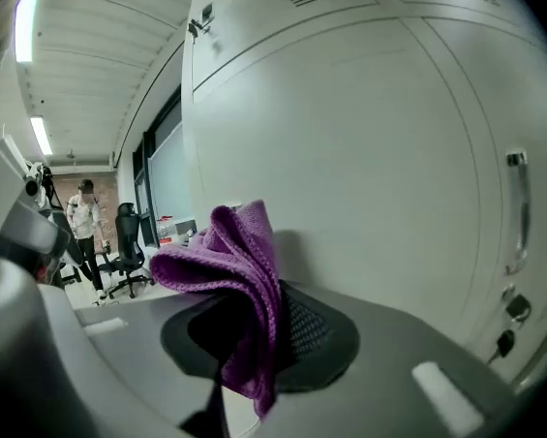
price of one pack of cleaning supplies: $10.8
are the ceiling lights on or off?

they're on

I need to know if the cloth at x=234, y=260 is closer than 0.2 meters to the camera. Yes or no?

yes

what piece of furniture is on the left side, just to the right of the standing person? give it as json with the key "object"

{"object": "office chair"}

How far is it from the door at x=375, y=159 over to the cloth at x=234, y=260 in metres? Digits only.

0.120

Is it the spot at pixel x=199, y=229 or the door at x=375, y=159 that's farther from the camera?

spot at pixel x=199, y=229

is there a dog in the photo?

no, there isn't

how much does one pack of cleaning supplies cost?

$10.8

